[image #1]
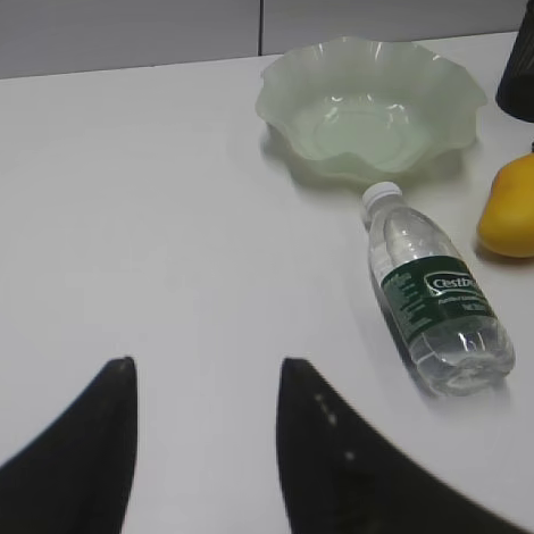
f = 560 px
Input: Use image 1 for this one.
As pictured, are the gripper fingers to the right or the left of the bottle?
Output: left
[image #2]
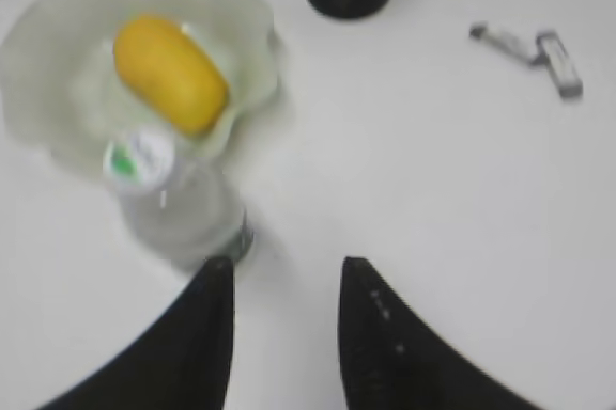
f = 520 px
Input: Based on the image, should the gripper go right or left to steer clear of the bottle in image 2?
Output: right
